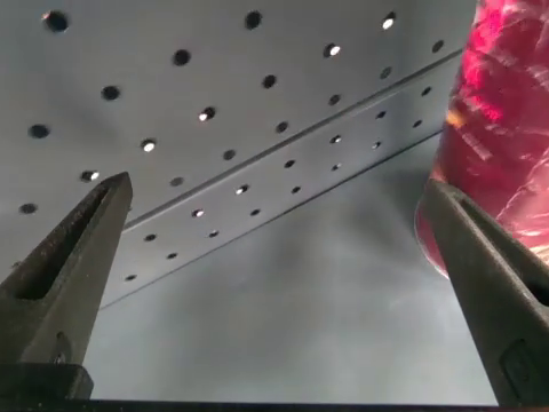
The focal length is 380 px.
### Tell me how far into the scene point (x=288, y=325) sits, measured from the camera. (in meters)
0.180 meters

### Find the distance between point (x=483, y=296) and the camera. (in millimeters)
99 millimeters

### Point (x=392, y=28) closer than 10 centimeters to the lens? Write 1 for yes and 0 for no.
0

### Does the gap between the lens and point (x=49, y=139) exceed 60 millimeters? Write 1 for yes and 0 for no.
1

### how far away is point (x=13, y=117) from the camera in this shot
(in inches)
4.1 inches

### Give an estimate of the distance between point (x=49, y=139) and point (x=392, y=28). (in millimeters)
128 millimeters

